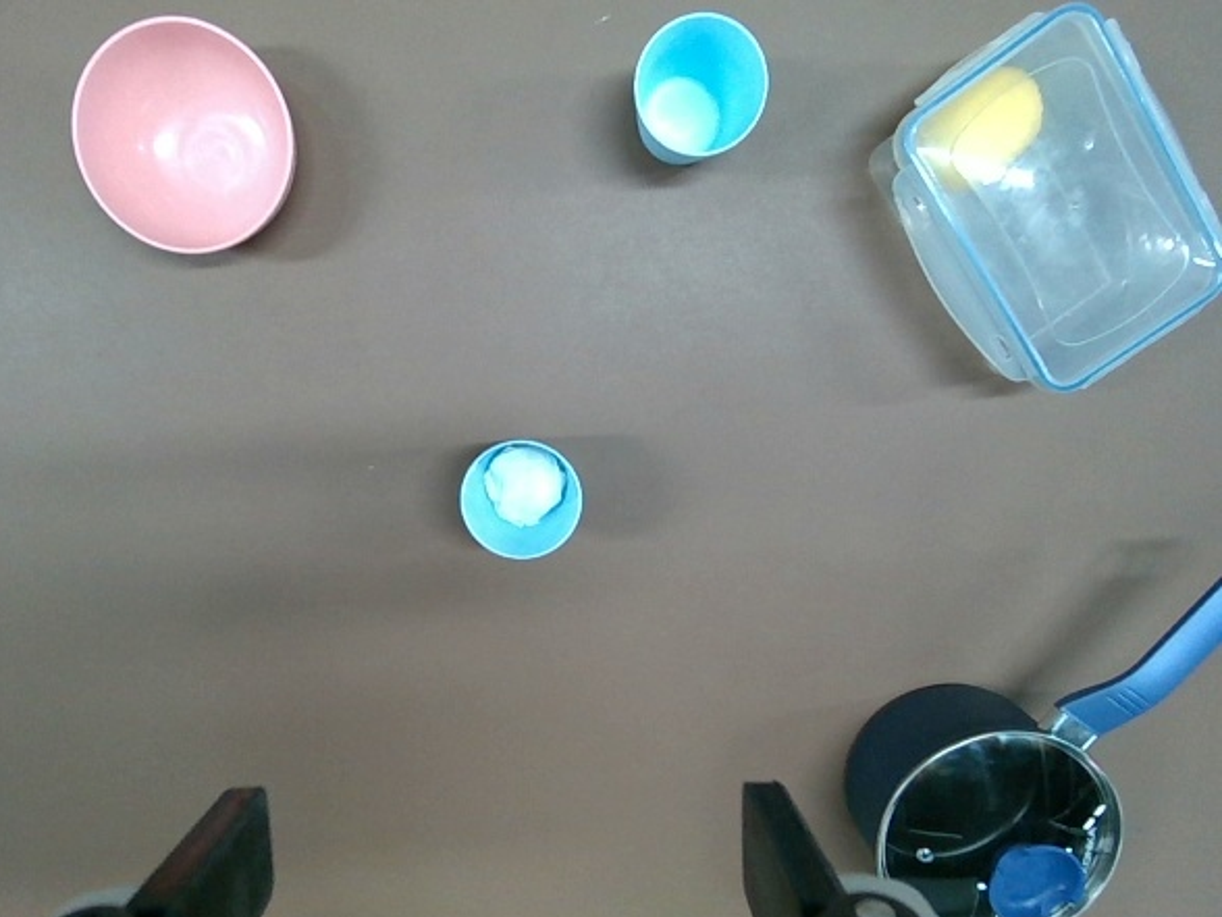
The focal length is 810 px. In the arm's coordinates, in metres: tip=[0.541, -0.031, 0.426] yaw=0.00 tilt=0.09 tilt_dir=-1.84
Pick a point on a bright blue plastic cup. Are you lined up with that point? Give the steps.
Bright blue plastic cup: pixel (495, 531)
Spot straight below the gripper: (554, 468)
Offset right in the image ≈ -0.041 m
Offset up in the image ≈ -0.042 m
Image right, in the arm's axes = (cos(yaw), sin(yaw)) = (cos(0.00), sin(0.00)) = (1.000, 0.000)
Image up, in the arm's axes = (-sin(yaw), cos(yaw)) = (0.000, 1.000)
Move = offset right × image right + offset up × image up = -0.041 × (1.000, 0.000) + (-0.042) × (0.000, 1.000) = (-0.041, -0.042) m
Target = tip + move = (0.541, -0.031) + (-0.041, -0.042) = (0.500, -0.073) m
Length of the move = √((-0.041)² + (-0.042)²) = 0.059 m
Lined up (within 0.02 m)? 0.059 ≥ 0.02, so no
